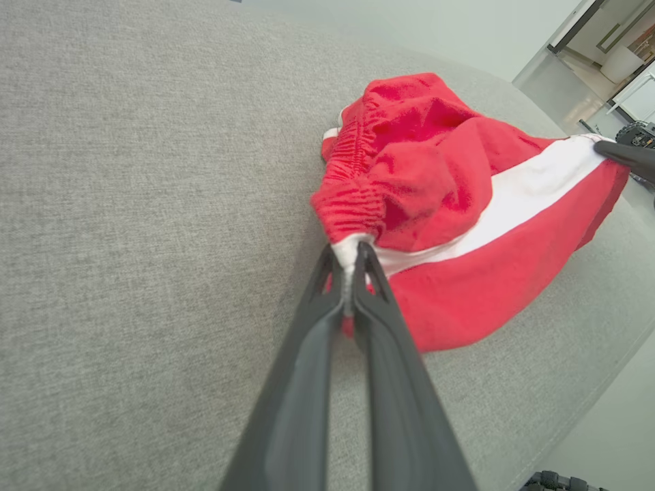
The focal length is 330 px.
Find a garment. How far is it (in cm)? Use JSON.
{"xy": [475, 200], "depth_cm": 17.7}
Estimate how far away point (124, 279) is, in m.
0.14
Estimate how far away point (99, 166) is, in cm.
16.0
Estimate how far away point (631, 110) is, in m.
3.10
